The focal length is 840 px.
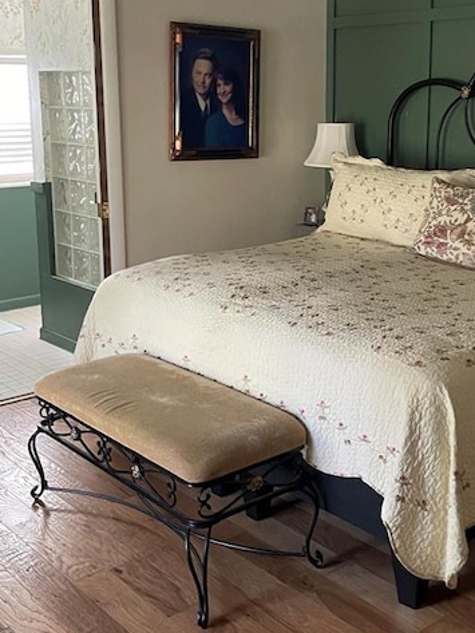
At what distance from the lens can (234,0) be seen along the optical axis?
4.59 meters

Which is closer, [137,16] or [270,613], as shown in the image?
[270,613]

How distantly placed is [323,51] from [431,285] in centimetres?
228

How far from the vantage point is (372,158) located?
4.82 m

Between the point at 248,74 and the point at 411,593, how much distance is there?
312 centimetres

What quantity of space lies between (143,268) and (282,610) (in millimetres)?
1632

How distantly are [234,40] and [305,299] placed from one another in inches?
83.2

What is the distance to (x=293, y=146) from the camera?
5.08m

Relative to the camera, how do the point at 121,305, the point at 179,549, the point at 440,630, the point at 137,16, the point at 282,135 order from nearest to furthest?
the point at 440,630, the point at 179,549, the point at 121,305, the point at 137,16, the point at 282,135

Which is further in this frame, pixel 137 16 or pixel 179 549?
pixel 137 16

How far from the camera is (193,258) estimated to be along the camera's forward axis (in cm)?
382

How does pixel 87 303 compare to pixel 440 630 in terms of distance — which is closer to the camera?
pixel 440 630

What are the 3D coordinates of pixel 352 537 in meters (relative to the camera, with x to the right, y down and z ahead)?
(0.40, 0.76, 2.98)

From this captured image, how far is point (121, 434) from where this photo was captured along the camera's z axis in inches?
107

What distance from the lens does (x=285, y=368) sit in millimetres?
2790

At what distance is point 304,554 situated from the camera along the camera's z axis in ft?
9.28

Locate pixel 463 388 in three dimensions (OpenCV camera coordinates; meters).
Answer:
(0.65, 0.21, 2.43)

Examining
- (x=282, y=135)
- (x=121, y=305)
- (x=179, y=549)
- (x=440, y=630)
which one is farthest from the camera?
(x=282, y=135)

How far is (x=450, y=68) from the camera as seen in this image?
4.41m

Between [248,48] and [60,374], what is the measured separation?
7.92 ft

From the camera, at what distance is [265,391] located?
2.86 meters

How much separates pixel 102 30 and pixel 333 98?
1570 mm

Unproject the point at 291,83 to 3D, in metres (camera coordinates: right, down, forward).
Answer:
(0.32, -1.39, 4.96)
